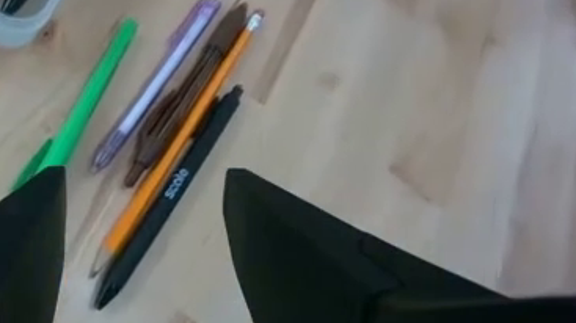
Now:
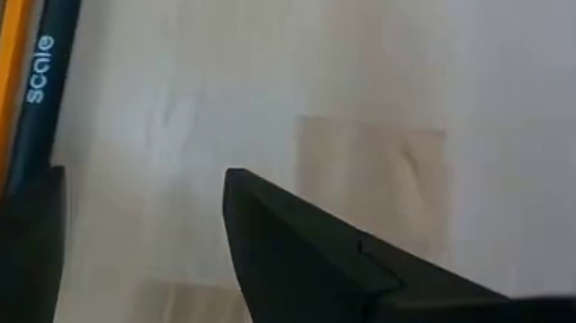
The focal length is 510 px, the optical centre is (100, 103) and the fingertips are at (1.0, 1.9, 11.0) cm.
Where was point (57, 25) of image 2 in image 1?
[190, 165]
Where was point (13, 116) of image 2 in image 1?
[153, 197]
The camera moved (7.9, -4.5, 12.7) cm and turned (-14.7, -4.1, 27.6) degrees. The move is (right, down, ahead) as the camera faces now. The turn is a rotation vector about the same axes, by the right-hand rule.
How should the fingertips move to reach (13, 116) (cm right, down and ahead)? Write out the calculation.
In image 1: (153, 197)
Lens distortion: small
Without the rotation = (153, 197) rotated by (14.7, 4.1, -27.6) degrees = (195, 26)
Parallax in x = 195 - 13 = 182 px
Pixels from centre = 195 - 100 = 95 px
Depth = (focal length × move right - pixels from centre × move ahead) / parallax = (510 × 7.9 - 95 × 12.7) / 182 = (4029 - 1206.5) / 182 = 2822.5 / 182 = 15.5 cm
Right of the camera = (x - centre x) × depth / focal length = (13 - 100) × 15.5 / 510 = -2.6 cm
Down from the camera = (y - centre y) × depth / focal length = (116 - 103) × 15.5 / 510 = 0.4 cm
From the fingertips = (right, down, depth) - fingertips = (-2.6, 0.4, 15.5) - (1.0, 1.9, 11.0) = (-3.6, -1.5, 4.5) cm
Would closing now pinch that exact spot? no
